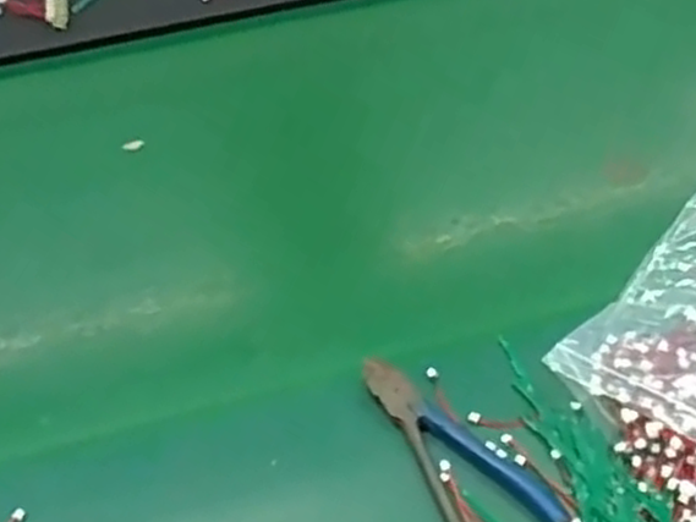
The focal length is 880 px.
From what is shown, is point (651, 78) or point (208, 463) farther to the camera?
point (651, 78)

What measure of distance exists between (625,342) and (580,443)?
6.0 cm

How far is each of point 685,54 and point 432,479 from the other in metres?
0.536

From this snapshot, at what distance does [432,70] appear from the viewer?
81.1 cm

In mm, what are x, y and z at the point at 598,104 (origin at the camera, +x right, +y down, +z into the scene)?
(234, -146, 811)

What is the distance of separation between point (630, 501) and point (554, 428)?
51 millimetres

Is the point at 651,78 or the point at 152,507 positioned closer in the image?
the point at 152,507

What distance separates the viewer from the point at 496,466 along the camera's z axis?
0.416 meters

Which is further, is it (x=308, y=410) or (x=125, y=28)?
(x=125, y=28)

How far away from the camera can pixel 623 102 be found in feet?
2.640

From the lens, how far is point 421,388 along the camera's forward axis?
0.445 m

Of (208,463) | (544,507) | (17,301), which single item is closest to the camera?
(544,507)

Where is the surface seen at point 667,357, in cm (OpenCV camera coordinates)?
(16.0, 4.8, 43.1)

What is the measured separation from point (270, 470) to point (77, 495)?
9.3cm

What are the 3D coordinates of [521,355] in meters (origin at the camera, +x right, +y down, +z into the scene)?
(0.091, 0.049, 0.457)

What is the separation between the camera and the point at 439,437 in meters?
0.429

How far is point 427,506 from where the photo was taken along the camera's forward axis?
40.5 centimetres

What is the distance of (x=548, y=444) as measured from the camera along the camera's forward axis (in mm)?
420

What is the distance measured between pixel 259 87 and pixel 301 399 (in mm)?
404

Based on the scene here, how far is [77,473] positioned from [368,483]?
0.146 meters

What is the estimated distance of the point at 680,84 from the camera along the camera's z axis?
789mm

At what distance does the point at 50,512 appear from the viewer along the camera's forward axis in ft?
1.400

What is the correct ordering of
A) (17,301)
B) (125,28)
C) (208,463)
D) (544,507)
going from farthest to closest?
(17,301)
(125,28)
(208,463)
(544,507)
